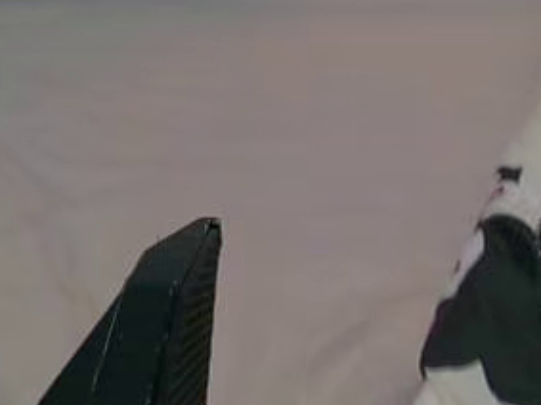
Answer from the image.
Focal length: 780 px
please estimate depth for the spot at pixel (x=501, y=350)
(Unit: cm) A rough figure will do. Somewhere near 38 centimetres.
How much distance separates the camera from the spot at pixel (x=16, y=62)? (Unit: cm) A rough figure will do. Around 93 centimetres.
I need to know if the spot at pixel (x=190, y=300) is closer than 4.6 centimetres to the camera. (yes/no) No.
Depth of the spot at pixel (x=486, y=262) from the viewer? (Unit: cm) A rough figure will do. 43 centimetres from the camera.
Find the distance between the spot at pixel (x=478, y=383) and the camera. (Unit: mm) About 372 millimetres from the camera.
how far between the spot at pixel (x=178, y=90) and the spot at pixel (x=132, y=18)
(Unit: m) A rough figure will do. Approximately 0.20 metres.
